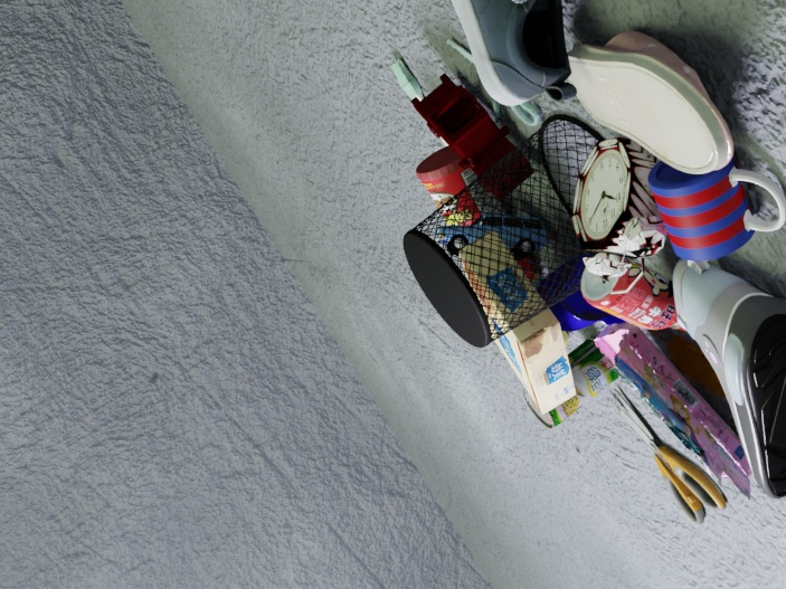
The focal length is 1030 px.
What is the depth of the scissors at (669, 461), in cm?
141.0
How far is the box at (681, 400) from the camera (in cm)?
116.1
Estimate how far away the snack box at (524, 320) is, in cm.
125.9
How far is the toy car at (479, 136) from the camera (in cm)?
121.8
